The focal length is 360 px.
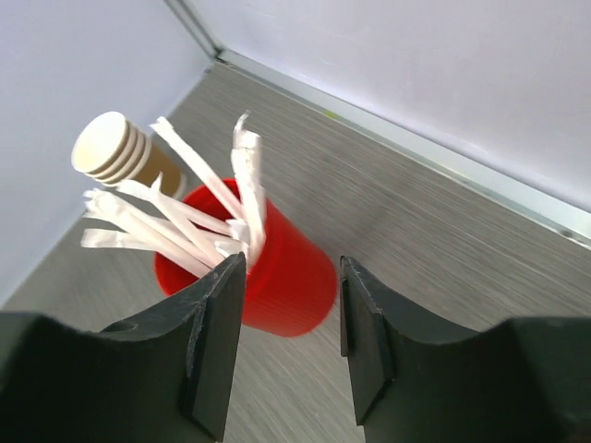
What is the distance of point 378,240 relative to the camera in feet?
1.249

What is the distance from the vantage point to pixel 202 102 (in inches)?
24.00

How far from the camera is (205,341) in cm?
8.6

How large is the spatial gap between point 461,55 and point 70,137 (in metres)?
0.622

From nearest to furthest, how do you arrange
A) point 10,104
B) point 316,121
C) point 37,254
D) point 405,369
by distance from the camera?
1. point 405,369
2. point 316,121
3. point 10,104
4. point 37,254

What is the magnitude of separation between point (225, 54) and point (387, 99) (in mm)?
375

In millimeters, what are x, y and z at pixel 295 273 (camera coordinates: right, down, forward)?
(-2, 43, 295)

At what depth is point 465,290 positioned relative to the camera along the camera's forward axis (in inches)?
12.84

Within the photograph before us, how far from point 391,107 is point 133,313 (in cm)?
42.6

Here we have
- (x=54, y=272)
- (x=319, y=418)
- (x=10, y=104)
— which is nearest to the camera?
(x=319, y=418)

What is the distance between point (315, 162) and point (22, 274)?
2.039ft

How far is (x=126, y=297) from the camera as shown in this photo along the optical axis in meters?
0.500

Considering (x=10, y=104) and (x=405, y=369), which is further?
(x=10, y=104)

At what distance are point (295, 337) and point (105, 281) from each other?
0.322 metres

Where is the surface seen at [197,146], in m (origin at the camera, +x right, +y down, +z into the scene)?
(-0.157, -0.118, 0.569)

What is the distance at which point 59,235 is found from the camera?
0.695m

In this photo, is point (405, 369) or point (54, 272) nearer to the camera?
point (405, 369)

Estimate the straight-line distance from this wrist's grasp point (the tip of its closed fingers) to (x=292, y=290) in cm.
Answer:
15.4

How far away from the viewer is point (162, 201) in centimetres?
28.6

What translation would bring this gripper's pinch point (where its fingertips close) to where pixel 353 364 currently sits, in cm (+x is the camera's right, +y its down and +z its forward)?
(2.0, 2.6, -4.0)

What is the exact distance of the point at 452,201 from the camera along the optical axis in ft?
1.195

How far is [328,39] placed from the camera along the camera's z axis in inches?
15.92

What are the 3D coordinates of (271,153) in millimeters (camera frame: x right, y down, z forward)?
(-34, -92, 495)

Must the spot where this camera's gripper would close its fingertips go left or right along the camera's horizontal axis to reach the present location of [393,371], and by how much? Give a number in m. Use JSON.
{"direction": "right", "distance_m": 0.021}

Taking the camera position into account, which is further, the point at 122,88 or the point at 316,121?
the point at 122,88

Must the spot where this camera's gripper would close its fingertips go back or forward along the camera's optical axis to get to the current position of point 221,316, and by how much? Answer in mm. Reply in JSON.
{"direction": "back", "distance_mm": 46}

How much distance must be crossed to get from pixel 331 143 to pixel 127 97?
1.358 feet
